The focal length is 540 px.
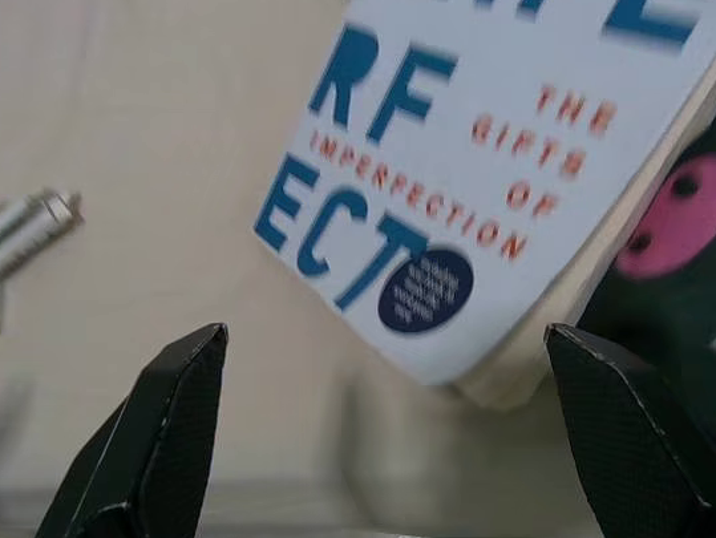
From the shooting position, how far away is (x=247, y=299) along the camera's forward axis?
0.754 ft

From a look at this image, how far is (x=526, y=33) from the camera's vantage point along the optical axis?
0.16m

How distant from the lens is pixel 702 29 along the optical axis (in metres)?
0.13

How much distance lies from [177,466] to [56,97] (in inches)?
12.68

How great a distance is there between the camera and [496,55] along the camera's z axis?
0.17 meters

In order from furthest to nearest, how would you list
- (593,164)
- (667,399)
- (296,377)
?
(296,377) → (593,164) → (667,399)

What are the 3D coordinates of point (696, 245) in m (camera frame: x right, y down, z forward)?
(0.091, -0.006, 0.146)

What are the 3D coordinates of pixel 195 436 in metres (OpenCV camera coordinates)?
(-0.026, 0.027, 0.086)

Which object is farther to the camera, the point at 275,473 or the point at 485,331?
the point at 275,473

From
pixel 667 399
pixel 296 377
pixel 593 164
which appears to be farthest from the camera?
pixel 296 377

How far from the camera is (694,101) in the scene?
136 millimetres

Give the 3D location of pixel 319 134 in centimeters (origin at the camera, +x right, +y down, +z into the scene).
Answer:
(-1.5, -5.2, 20.8)

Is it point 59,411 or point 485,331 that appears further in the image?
point 59,411

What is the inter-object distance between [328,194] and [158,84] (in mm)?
164

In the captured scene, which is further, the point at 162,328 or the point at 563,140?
the point at 162,328

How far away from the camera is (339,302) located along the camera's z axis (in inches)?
7.83

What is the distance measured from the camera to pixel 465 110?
0.17 meters

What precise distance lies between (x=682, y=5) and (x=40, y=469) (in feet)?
0.95

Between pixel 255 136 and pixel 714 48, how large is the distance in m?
0.19

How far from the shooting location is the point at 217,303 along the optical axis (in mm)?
234

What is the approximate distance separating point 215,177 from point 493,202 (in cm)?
15.2

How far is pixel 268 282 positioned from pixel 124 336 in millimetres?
73

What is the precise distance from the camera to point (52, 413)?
9.30 inches
